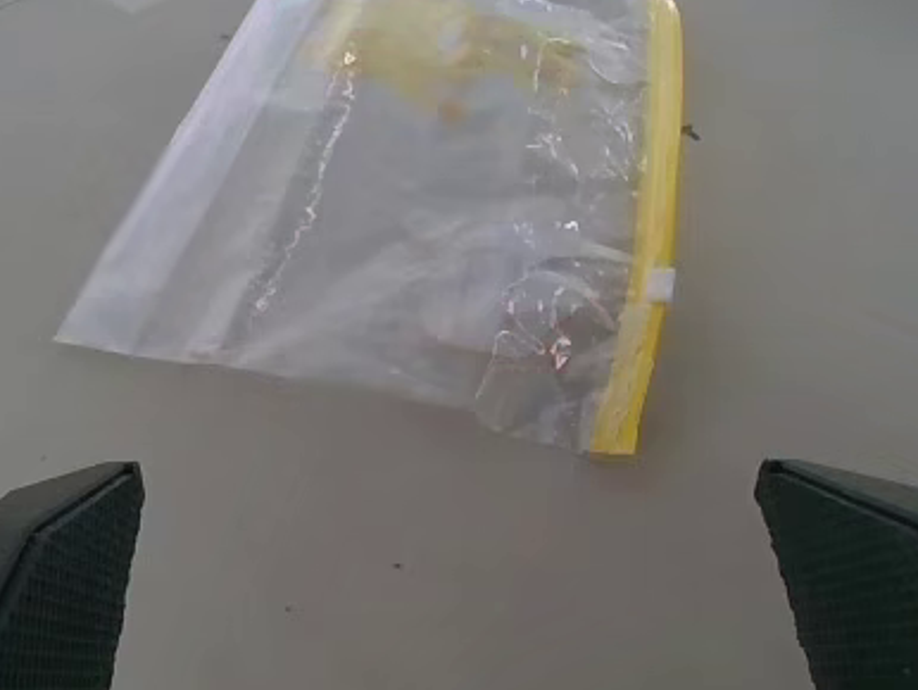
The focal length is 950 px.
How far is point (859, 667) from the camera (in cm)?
8.3
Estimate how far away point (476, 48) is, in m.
0.30
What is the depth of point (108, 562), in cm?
9.1
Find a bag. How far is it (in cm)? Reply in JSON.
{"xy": [419, 177], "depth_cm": 26.1}
